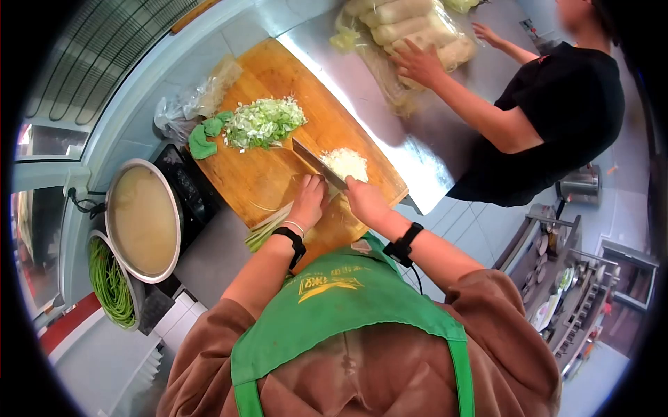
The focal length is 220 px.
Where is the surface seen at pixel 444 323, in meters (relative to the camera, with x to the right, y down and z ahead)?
(0.107, 0.116, 0.176)

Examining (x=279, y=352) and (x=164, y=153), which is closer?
(x=279, y=352)

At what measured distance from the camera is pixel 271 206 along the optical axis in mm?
574

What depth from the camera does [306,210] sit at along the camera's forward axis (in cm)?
50.4

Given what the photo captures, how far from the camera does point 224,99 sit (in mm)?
506

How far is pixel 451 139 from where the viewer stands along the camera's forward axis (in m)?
0.640

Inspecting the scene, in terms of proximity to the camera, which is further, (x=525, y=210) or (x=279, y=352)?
(x=525, y=210)

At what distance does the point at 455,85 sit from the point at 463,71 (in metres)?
0.553

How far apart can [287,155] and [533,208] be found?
8.709ft

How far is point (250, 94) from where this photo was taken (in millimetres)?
518

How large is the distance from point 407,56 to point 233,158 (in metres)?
0.574

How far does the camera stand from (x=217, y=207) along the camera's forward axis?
1.804 ft

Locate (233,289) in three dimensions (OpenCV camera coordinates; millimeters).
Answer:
(-174, 132, 306)

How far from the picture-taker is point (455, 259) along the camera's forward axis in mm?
314

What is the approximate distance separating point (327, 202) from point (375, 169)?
0.545 ft

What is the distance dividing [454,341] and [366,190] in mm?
351

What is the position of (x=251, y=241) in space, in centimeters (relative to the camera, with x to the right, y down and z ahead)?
(-24.8, 9.1, 56.8)

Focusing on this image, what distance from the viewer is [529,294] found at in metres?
1.540

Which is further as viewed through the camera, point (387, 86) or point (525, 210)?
point (525, 210)

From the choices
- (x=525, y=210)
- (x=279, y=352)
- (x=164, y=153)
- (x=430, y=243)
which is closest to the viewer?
(x=279, y=352)

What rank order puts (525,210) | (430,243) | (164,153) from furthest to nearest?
(525,210), (164,153), (430,243)

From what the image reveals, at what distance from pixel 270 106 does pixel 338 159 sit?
9.27 inches

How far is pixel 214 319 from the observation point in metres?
0.217
